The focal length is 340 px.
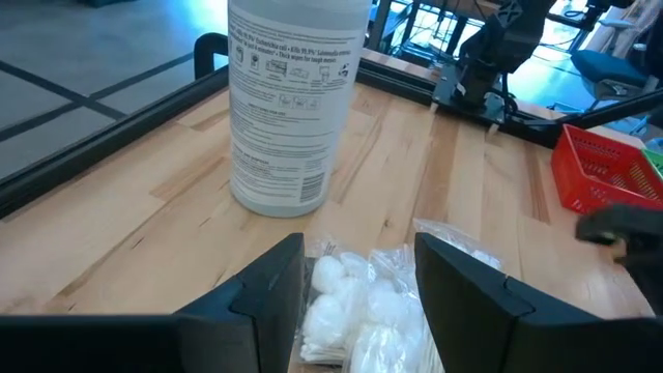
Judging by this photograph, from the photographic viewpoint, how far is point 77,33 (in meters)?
2.448

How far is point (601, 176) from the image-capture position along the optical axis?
52.5 cm

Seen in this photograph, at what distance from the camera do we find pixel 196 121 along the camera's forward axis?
1.428 feet

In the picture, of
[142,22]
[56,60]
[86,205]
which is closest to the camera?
[86,205]

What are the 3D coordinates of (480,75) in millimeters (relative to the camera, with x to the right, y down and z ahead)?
(241, -188, 548)

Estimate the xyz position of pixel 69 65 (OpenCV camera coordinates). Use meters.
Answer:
(-1.674, -0.787, 2.106)

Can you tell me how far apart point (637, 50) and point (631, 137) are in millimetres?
2764

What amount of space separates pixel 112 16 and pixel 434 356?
3581mm

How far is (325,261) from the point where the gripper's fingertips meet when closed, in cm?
14.4

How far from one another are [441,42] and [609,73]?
1364mm

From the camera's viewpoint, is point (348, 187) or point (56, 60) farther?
point (56, 60)

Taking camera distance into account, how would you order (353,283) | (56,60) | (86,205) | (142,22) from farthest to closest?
(142,22)
(56,60)
(86,205)
(353,283)

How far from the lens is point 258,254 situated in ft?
0.993

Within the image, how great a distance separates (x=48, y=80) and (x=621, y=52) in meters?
4.106

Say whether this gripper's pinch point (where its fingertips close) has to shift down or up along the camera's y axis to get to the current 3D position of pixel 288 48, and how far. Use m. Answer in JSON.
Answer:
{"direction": "up", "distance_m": 0.116}

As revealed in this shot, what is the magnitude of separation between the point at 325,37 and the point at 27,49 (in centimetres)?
287.0

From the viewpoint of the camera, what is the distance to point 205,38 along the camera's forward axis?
1.806 feet

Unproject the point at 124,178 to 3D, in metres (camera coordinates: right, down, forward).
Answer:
(-0.213, -0.011, 0.340)

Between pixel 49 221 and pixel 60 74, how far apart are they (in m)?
2.351

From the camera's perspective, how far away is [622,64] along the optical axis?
2588 millimetres

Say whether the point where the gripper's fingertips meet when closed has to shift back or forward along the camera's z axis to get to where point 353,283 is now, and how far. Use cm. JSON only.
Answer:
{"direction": "forward", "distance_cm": 12.3}

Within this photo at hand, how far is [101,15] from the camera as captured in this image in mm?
2765

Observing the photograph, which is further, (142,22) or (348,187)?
(142,22)

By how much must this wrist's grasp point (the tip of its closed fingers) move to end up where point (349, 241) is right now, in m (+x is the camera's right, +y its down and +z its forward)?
(0.006, 0.033, 0.224)

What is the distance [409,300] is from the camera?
225mm

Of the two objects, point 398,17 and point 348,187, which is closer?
point 348,187

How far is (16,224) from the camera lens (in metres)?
0.278
